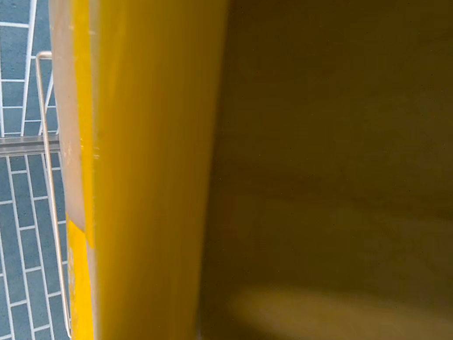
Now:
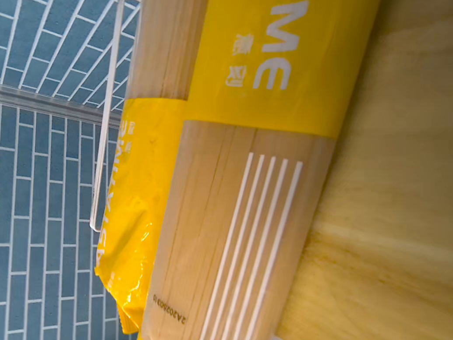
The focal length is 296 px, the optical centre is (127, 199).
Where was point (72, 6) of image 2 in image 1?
[23, 50]
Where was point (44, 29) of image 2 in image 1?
[3, 78]
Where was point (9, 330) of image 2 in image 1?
out of view
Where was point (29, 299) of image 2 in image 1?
out of view
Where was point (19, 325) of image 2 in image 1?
out of view
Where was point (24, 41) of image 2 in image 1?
out of view
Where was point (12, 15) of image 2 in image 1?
out of view
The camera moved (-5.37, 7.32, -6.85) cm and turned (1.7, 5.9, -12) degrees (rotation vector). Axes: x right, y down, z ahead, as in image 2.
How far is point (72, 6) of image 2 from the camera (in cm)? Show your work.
Same point in image 1: (23, 50)
Lens distortion: small, but non-square pixels can throw off triangulation
Estimated depth ≈ 45.5 cm
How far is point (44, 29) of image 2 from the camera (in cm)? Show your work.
Same point in image 1: (3, 78)
Lens distortion: small, but non-square pixels can throw off triangulation
Estimated depth ≈ 50.5 cm
